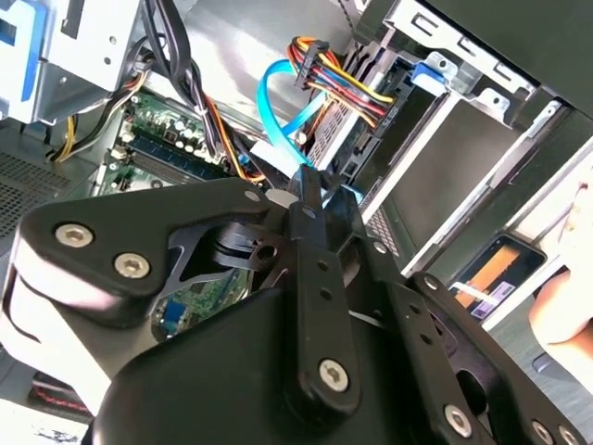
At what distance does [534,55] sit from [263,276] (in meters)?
0.156

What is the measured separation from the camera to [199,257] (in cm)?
10.3

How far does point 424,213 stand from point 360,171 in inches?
3.68

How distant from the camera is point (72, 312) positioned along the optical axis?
0.067 metres

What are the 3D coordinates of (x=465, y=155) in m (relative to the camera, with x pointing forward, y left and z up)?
(0.255, -0.119, 0.045)

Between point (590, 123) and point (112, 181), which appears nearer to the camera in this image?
point (590, 123)

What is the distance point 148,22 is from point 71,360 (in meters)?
0.200

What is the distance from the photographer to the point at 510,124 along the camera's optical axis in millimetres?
185

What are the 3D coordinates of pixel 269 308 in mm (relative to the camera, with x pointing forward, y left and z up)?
(81, 6, -20)

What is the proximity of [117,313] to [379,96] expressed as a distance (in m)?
0.160

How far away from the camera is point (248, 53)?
31.9 cm

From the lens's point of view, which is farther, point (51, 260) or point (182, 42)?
point (182, 42)

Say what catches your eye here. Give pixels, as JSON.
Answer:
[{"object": "light blue flat cable", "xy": [265, 104]}]

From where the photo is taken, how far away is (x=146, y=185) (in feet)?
1.202

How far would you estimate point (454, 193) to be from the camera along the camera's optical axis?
25.3cm

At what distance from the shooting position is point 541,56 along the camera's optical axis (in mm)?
162

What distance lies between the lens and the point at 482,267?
0.430m

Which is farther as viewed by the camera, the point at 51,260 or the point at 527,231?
the point at 527,231
